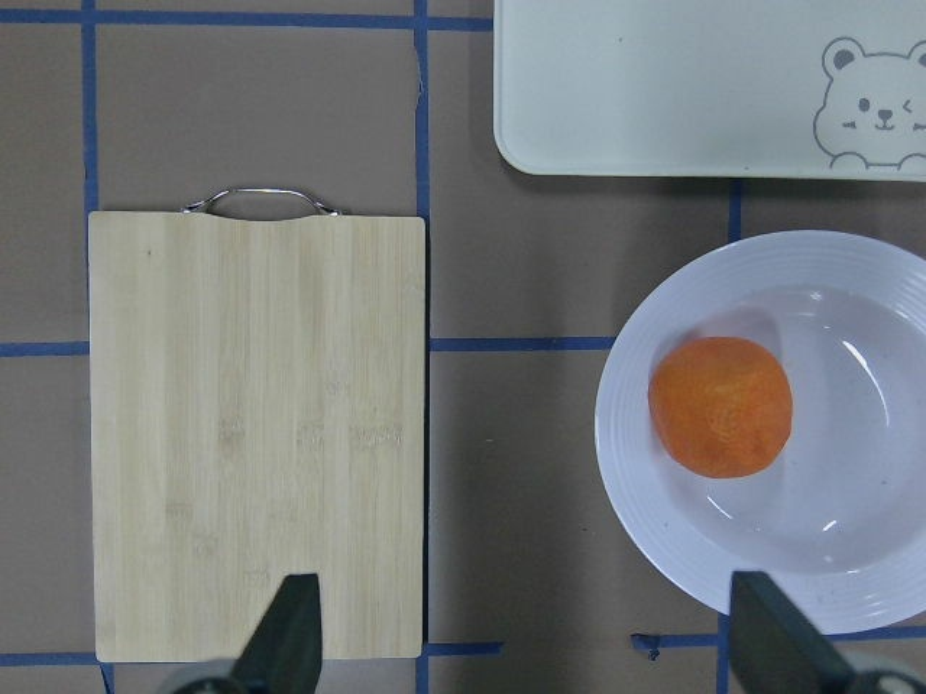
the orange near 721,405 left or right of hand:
Right
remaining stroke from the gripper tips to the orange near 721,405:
0.289 m
